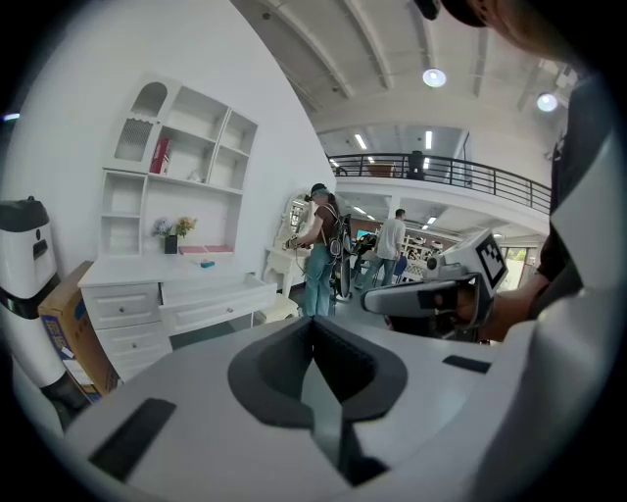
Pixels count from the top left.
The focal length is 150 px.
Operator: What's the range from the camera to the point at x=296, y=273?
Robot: approx. 1.63 metres
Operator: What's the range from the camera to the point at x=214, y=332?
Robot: approx. 1.14 metres
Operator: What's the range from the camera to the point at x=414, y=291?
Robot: approx. 0.12 metres
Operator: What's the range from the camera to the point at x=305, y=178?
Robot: approx. 2.04 metres
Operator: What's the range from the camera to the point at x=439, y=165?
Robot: approx. 3.31 metres
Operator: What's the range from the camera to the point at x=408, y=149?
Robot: approx. 3.88 metres
